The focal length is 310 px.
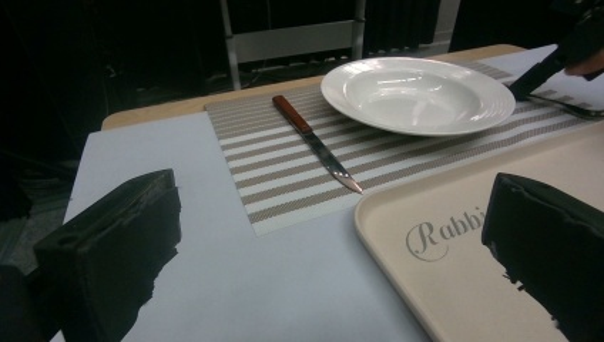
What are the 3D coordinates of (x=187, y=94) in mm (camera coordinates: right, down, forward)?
(-641, -428, 1723)

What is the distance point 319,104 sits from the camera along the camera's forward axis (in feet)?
1.34

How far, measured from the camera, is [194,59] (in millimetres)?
1554

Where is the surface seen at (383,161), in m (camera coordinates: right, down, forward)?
(0.081, -0.010, 0.305)

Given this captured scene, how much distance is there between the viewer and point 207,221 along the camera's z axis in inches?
9.83

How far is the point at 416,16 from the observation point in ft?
7.85

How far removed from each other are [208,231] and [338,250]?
101mm

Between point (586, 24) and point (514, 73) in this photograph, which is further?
point (514, 73)

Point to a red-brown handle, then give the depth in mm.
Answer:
(292, 113), 375 mm

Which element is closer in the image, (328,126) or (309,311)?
(309,311)

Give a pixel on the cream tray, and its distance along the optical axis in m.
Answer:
(456, 235), 0.228 m

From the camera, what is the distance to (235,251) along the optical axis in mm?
226

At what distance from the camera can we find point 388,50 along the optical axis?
98.31 inches

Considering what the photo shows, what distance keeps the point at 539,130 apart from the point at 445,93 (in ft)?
0.37

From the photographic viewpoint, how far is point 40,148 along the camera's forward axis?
1.26 m

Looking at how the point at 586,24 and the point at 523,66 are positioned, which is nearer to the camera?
the point at 586,24

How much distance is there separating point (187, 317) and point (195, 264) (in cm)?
3.8

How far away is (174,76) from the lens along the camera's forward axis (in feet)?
5.44

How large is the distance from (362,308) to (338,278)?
0.03 m
